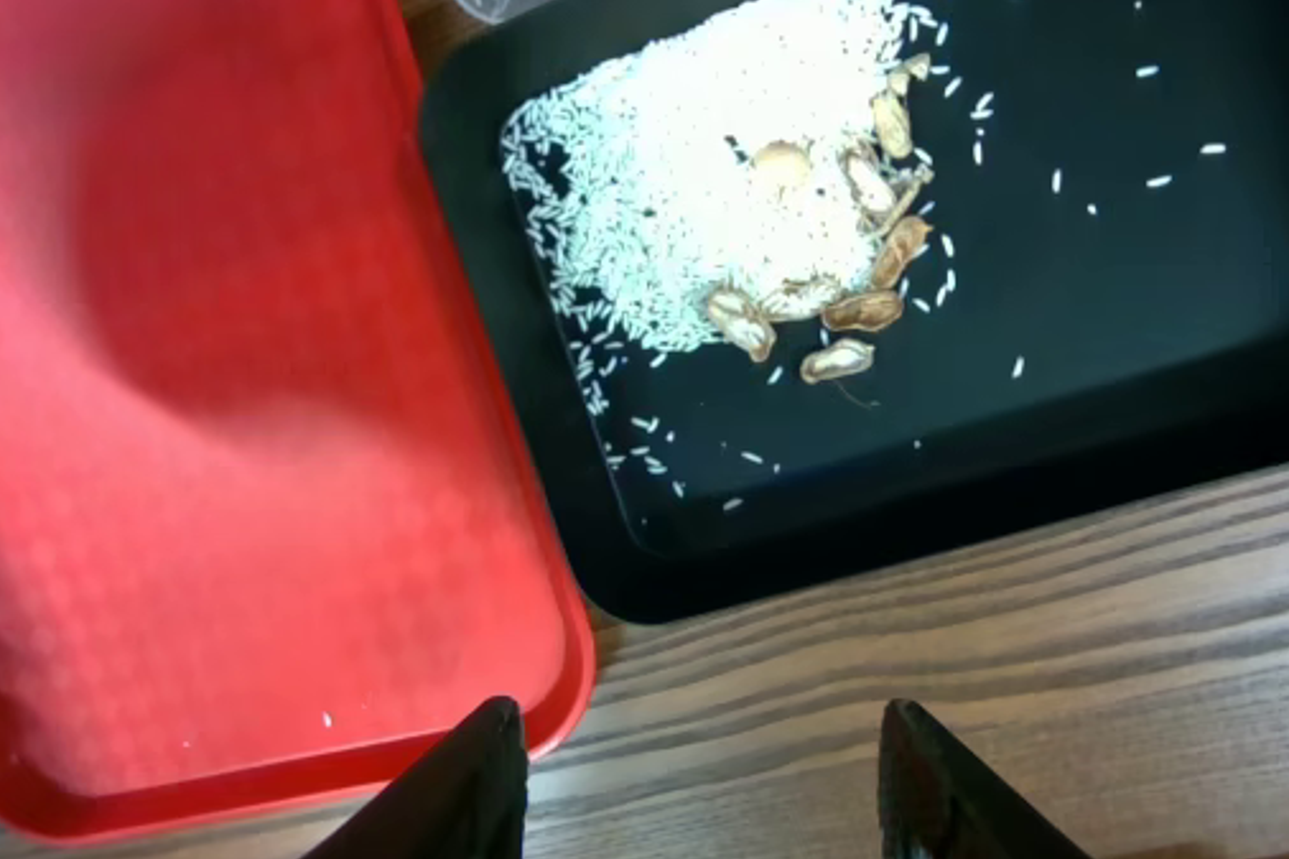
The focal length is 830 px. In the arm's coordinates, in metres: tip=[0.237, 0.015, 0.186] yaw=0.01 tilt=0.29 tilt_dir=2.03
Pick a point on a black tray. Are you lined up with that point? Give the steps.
Black tray: pixel (1259, 319)
Where the gripper would land: (776, 444)
Offset right in the picture: about 0.149 m
Offset up in the picture: about 0.044 m
Picture right, in the arm's axes = (cos(yaw), sin(yaw)) = (cos(0.01), sin(0.01)) = (1.000, 0.010)
Picture up, in the arm's axes = (-sin(yaw), cos(yaw)) = (-0.010, 1.000)
Move = offset right * picture right + offset up * picture up = 0.149 * (1.000, 0.010) + 0.044 * (-0.010, 1.000) = (0.149, 0.045) m
Goal = tip + move = (0.237, 0.015) + (0.149, 0.045) = (0.386, 0.060) m
Distance to move = sqrt(0.149^2 + 0.045^2) = 0.156 m
Lined up (within 0.02 m)? 0.156 >= 0.02, so no
